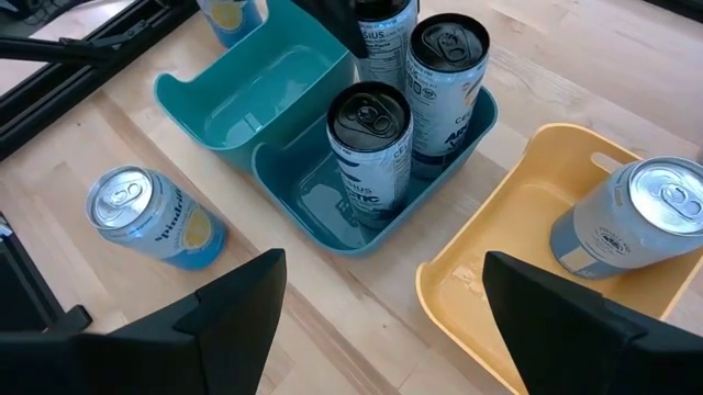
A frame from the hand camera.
Q1. After an up-down flip of the picture, where would the silver soda can @ 633,225 sit relative to the silver-and-blue soda can @ 147,217: left or right? Return JSON.
A1. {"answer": "right"}

Q2. After turning the image a quarter turn counterclockwise, would the silver-and-blue soda can @ 147,217 sit below or above the silver soda can @ 633,225? Return JSON.
A2. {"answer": "below"}

Q3. Of right or left, which half of the picture lacks the part of the yellow tray @ 557,171? Return JSON.
A3. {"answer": "left"}

